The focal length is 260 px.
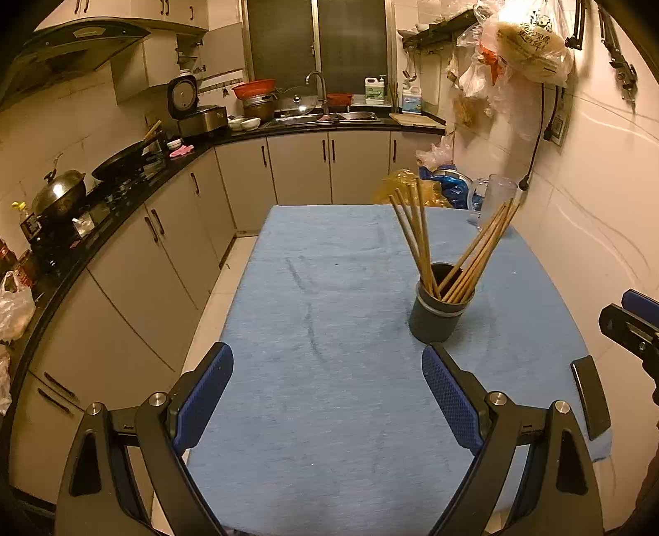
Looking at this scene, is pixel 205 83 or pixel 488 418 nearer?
pixel 488 418

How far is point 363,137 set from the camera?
4.371 ft

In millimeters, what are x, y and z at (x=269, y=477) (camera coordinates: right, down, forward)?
(-70, 246, 218)

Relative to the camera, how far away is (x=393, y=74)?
56.89 inches

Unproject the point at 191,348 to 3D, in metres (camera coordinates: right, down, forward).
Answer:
(-0.719, 0.413, 1.140)

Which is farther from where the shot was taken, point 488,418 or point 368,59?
point 368,59

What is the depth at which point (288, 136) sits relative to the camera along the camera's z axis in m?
1.335

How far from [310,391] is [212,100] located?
2121 mm

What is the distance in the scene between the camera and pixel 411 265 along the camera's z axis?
489 millimetres

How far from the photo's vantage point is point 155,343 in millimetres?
859

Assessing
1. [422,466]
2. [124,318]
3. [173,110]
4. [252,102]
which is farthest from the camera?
[252,102]

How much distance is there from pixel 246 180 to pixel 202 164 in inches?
13.52

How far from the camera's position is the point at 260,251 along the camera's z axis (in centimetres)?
53.6

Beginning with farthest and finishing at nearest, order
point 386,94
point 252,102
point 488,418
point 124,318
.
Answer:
1. point 386,94
2. point 252,102
3. point 124,318
4. point 488,418

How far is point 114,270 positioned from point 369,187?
4.727 feet

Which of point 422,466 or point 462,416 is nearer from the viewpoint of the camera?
point 462,416

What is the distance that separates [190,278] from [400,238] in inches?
43.05

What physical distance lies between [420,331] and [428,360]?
0.265m

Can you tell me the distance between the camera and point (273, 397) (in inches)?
11.85

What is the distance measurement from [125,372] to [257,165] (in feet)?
4.381

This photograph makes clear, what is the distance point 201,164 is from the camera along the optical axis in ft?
4.041

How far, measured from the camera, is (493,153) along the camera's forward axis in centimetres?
80.3

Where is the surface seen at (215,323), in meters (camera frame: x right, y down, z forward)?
(-0.619, 0.299, 1.263)
